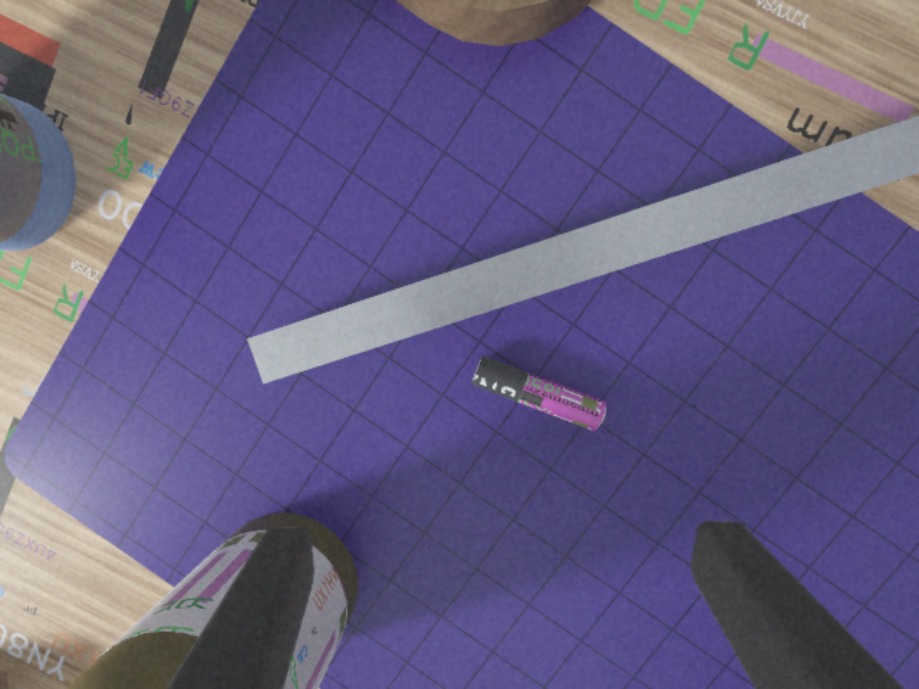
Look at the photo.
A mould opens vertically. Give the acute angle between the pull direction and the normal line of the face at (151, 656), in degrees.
90

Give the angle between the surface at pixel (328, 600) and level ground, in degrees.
90

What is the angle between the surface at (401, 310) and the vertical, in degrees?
90

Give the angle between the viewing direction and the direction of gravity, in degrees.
8

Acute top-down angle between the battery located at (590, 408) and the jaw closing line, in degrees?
21

